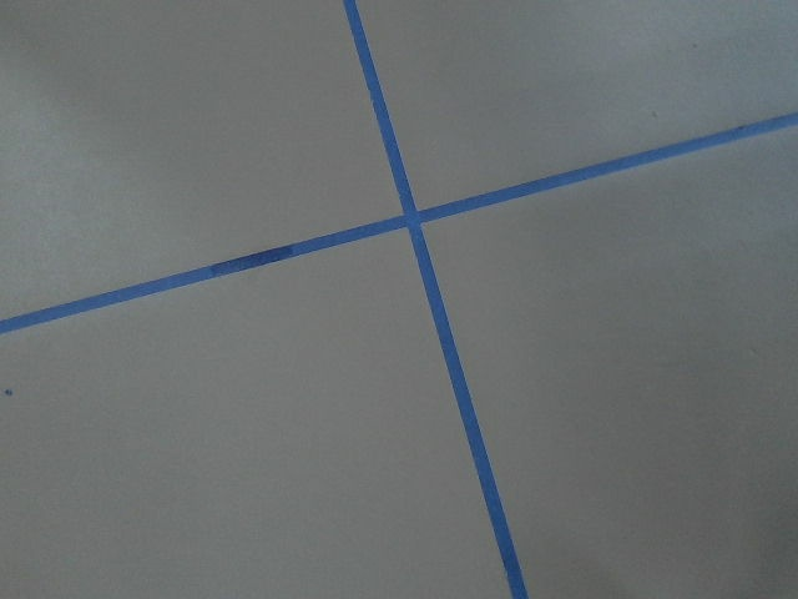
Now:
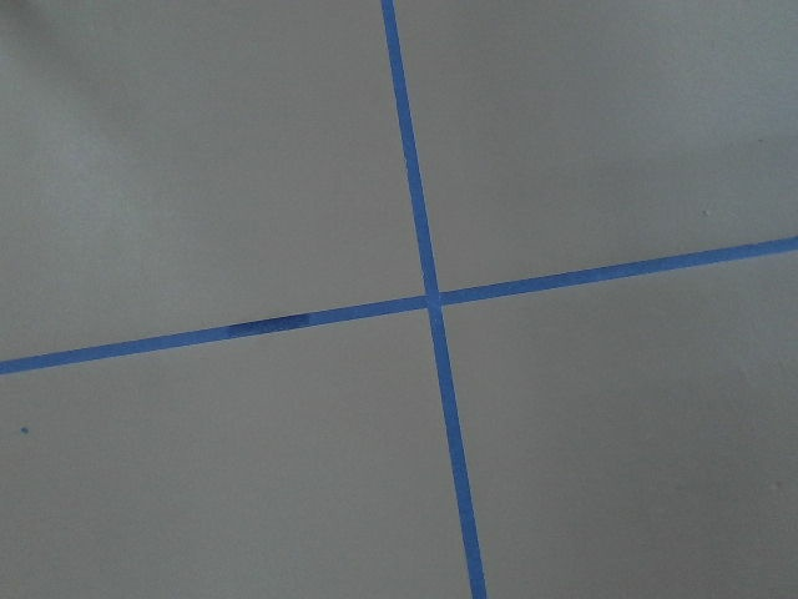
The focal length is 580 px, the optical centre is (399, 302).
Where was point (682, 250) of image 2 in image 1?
[639, 149]
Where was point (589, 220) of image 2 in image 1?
[550, 130]
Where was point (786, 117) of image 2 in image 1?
[715, 24]
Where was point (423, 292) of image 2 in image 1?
[401, 213]
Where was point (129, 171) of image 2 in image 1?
[94, 128]
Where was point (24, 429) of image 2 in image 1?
[8, 392]
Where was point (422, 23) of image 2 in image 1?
out of view
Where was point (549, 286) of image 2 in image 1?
[520, 194]
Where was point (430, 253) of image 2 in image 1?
[404, 176]
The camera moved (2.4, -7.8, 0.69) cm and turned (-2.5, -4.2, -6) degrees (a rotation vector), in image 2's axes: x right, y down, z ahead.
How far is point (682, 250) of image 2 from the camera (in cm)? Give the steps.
Match in image 1: (639, 149)
Lens distortion: small
With the camera's turn undone = (639, 149) rotated by (2.5, 4.2, 6) degrees = (711, 145)
Shift in y = 145 - 250 = -105 px
Pixels from centre = 145 - 302 = -157 px
Depth = (focal length * move down - pixels from centre * move ahead) / shift = (580 * (-7.8) - (-157) * 0.69) / (-105) = (-4524 - (-108.33)) / (-105) = -4415.67 / (-105) = 42.1 cm
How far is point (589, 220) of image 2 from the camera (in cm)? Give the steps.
Match in image 1: (550, 130)
Lens distortion: small
With the camera's turn undone = (550, 130) rotated by (2.5, 4.2, 6) degrees = (618, 117)
Shift in y = 117 - 220 = -103 px
Pixels from centre = 117 - 302 = -185 px
Depth = (focal length * move down - pixels from centre * move ahead) / shift = (580 * (-7.8) - (-185) * 0.69) / (-103) = (-4524 - (-127.65)) / (-103) = -4396.35 / (-103) = 42.7 cm
